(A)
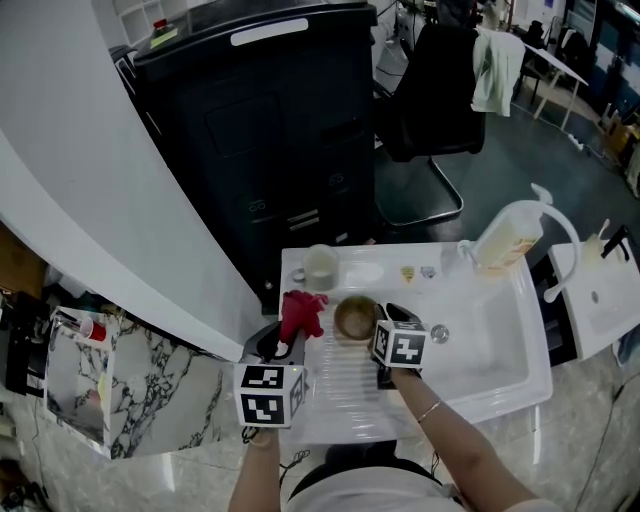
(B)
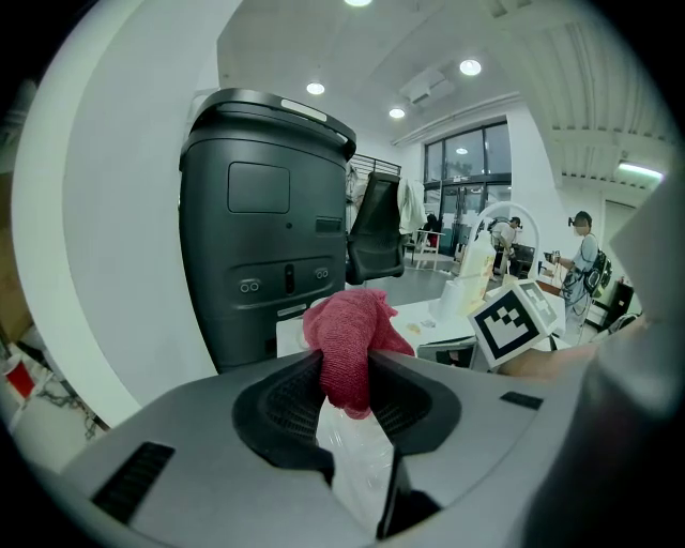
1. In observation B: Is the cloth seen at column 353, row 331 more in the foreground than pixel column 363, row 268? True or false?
true
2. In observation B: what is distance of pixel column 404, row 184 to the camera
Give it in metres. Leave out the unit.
0.76
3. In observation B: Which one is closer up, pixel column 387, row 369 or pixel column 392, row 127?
pixel column 387, row 369
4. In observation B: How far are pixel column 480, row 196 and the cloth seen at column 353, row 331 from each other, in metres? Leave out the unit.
6.31
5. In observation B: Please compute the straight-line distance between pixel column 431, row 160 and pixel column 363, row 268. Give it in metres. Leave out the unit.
7.28
